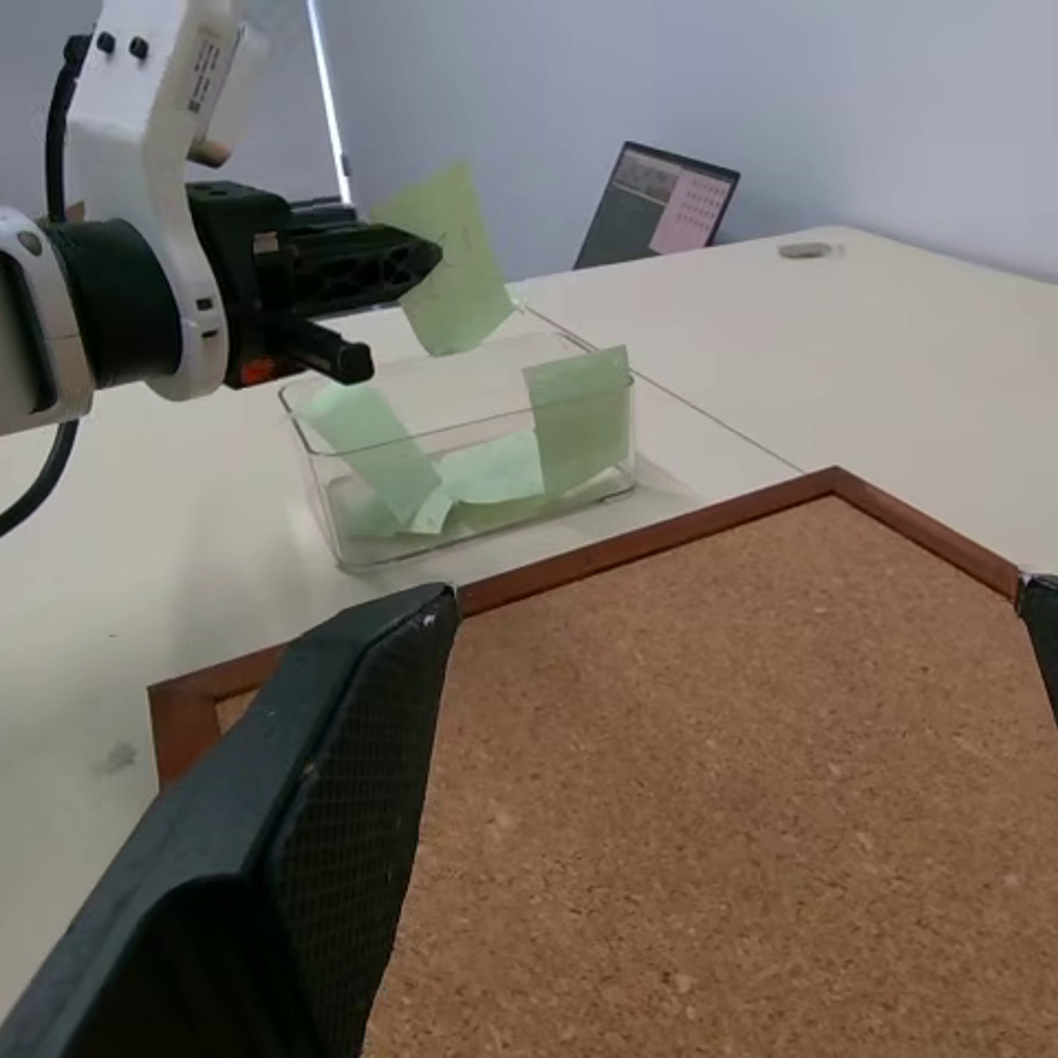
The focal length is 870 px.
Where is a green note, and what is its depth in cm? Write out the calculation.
Position in the image: (461, 303)
Endpoints: (417, 185), (473, 344)
Span in pixels = √((473 - 417)² + (344 - 185)²) = 169 px
Real span ≈ 6.6 cm
Distance = focal length × real span / span in pixels = 870 × 6.6 / 169 = 34.0 cm
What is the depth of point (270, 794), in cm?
6.0
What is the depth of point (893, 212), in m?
0.824
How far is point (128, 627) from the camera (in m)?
0.329
